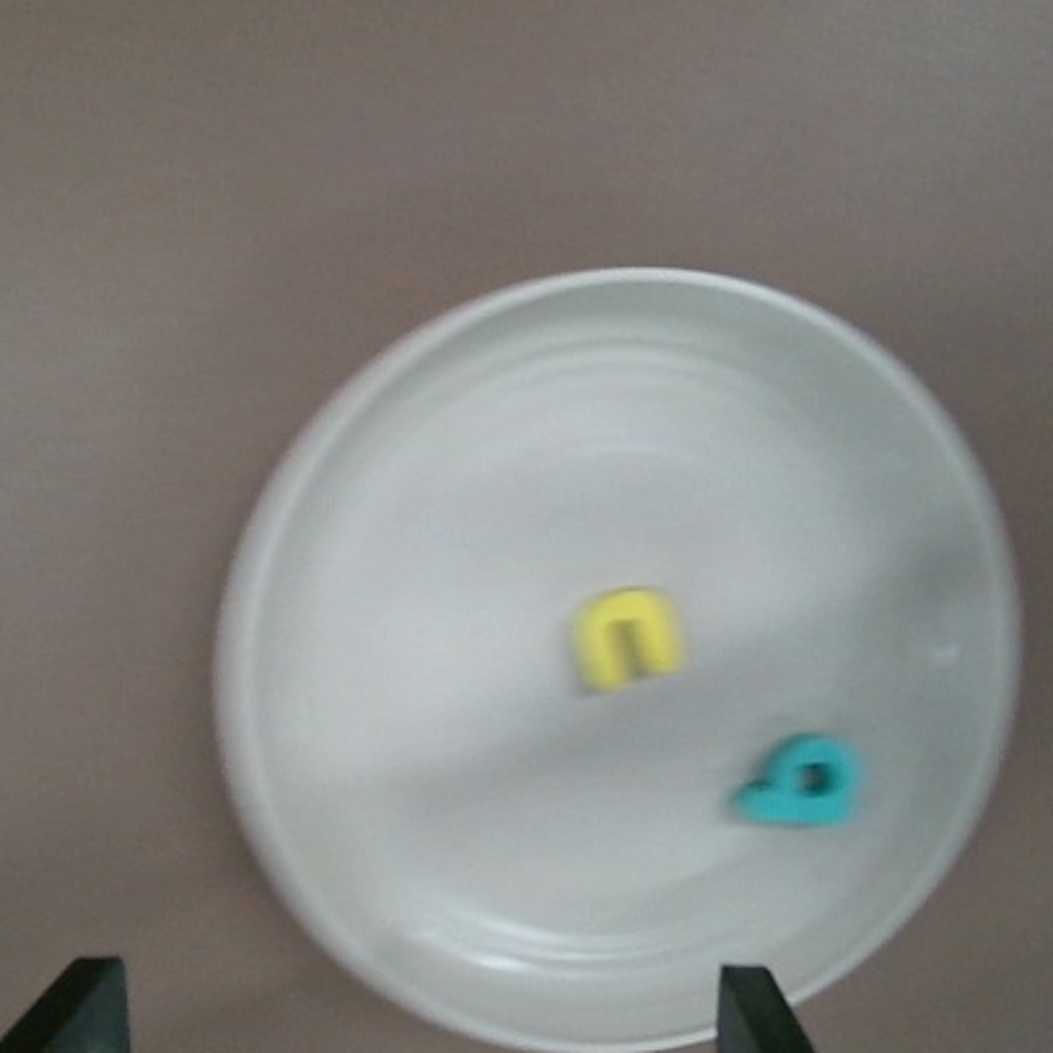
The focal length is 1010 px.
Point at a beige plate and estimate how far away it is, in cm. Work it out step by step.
Location: (413, 851)
Opposite edges: (216, 662), (1020, 662)
Apparent size = 1020 - 216 = 804 px
True size ≈ 20.1 cm
Depth = focal length · true size / apparent size = 1010 · 20.1 / 804 = 25.2 cm
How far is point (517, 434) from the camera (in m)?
0.252
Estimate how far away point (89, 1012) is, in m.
0.136
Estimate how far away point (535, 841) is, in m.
0.273
